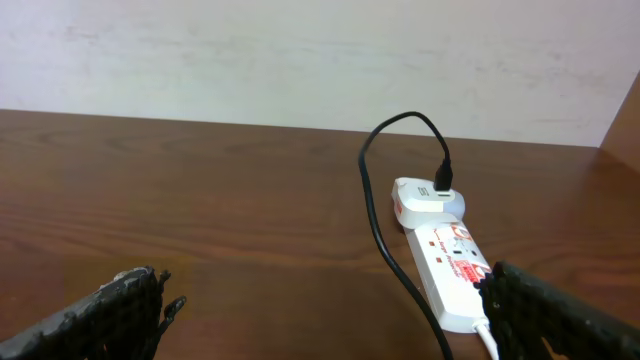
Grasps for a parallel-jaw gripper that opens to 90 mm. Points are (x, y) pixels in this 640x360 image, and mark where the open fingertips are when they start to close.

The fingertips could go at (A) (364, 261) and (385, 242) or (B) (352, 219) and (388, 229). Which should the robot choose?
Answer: A

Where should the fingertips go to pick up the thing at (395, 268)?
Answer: [[362, 236], [382, 235]]

